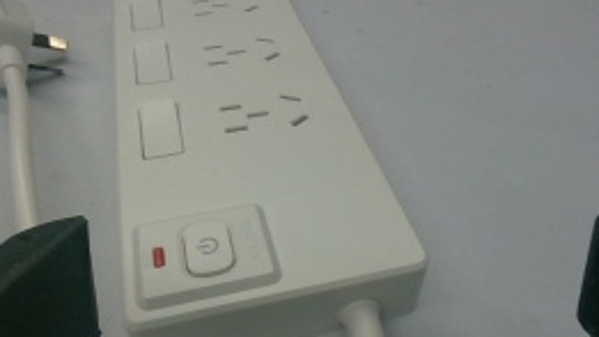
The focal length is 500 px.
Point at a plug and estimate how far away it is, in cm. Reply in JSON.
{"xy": [8, 30], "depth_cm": 21.3}
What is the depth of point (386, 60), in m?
0.257
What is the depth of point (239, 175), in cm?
16.3
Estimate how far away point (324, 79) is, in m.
0.200
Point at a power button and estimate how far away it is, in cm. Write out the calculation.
Pixel: (209, 253)
Edge pixels: (184, 253), (231, 243)
Size in pixels = sqrt((231 - 184)^2 + (253 - 243)^2) = 48 px
Physical size: about 1.3 cm
Distance from the camera = focal length * physical size / size in pixels = 500 * 1.3 / 48 = 13.5 cm
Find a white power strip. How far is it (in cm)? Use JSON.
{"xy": [269, 237], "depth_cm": 14.6}
